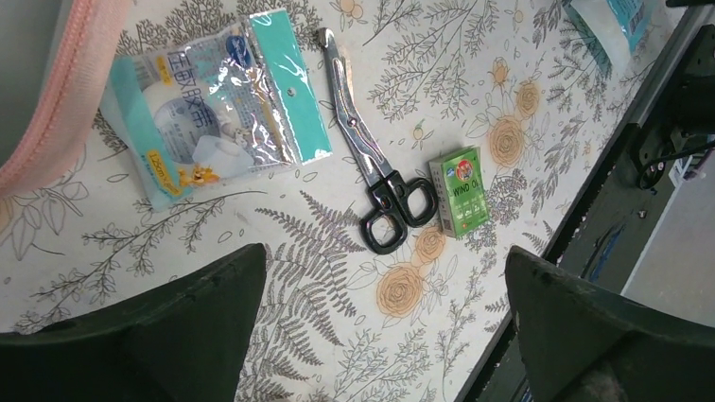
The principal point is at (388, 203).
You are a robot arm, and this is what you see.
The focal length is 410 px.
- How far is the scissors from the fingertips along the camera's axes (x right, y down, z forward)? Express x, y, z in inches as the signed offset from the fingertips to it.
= (0.1, -1.0, 4.9)
